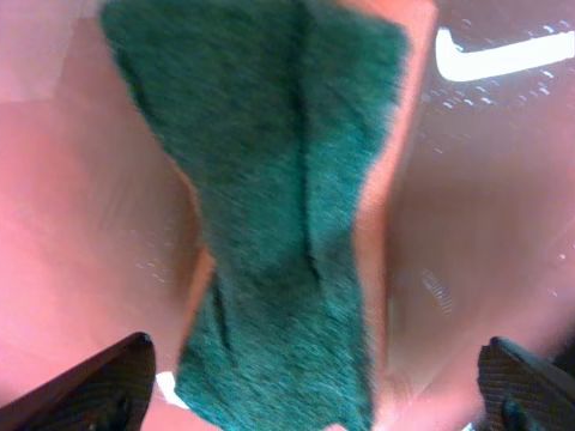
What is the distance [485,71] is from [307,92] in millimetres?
39

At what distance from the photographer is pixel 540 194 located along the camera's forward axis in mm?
83

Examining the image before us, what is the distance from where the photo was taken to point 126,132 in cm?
8.9

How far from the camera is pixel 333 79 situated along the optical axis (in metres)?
0.06

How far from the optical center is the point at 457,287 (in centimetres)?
9.7

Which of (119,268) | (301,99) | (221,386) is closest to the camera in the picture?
(301,99)

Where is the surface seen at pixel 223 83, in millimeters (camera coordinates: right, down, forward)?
(-10, -22, 65)

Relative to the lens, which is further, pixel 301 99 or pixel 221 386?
pixel 221 386

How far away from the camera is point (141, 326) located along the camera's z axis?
4.49 inches

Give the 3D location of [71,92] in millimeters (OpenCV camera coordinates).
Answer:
(-46, -26, 87)

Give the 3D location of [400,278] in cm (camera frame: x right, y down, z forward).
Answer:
(2.9, 1.6, 9.8)

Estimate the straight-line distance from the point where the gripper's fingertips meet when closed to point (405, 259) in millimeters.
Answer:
32

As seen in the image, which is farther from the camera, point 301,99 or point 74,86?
point 74,86

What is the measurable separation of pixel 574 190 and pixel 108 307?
0.12 meters

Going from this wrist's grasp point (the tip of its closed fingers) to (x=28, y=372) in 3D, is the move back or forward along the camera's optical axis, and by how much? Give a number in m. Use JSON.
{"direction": "forward", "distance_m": 0.032}

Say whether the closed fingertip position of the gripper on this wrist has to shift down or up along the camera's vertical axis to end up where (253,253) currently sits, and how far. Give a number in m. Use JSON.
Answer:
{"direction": "up", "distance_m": 0.027}

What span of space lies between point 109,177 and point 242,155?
4.3 centimetres

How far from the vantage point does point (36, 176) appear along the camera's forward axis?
96 mm

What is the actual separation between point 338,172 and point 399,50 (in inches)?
0.87

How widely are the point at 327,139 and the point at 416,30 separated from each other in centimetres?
3.0

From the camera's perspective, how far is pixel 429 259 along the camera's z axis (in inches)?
3.71

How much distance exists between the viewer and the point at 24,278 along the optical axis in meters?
0.11

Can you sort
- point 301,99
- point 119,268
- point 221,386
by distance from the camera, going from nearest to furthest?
1. point 301,99
2. point 221,386
3. point 119,268

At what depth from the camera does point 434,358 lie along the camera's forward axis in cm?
10.8

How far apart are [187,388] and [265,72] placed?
6.9 centimetres

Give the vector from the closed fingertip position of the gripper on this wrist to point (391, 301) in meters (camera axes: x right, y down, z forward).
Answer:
(0.021, -0.011, 0.006)
